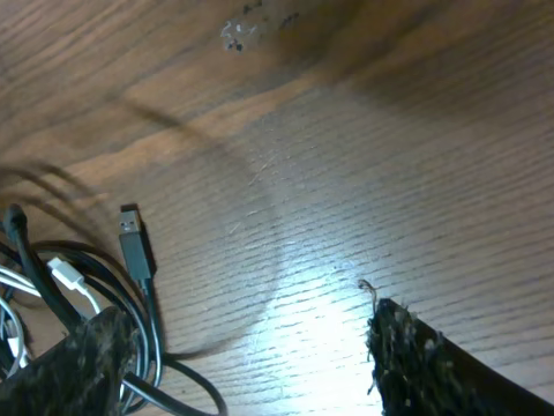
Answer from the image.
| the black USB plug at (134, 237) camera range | 21 centimeters. |
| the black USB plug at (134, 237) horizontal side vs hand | Left. |
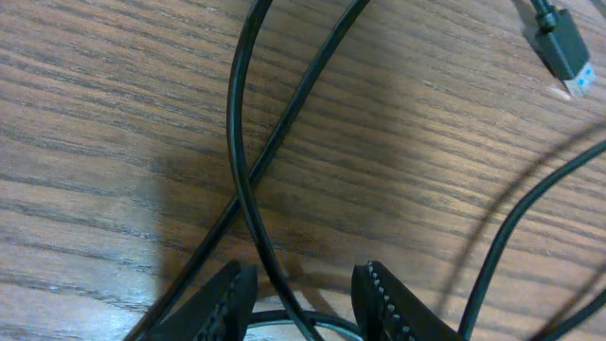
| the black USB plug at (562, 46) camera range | 13 centimeters. |
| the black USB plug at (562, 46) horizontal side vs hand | Right. |
